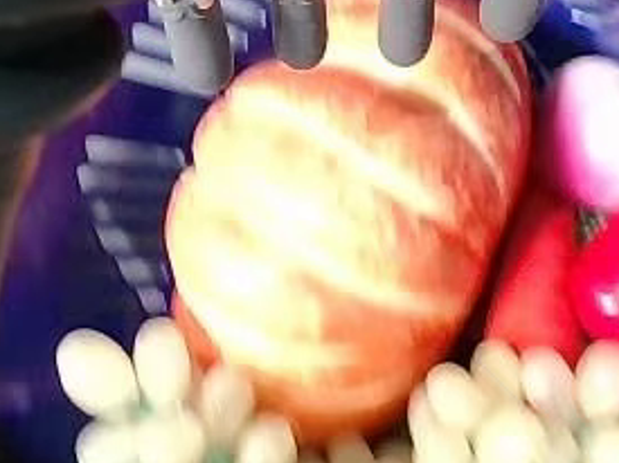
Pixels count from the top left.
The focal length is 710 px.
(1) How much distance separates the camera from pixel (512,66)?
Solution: 11.4 inches
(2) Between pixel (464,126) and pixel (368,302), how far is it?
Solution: 3.1 inches
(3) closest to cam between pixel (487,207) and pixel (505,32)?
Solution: pixel (505,32)
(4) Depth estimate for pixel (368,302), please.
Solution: 10.0 inches
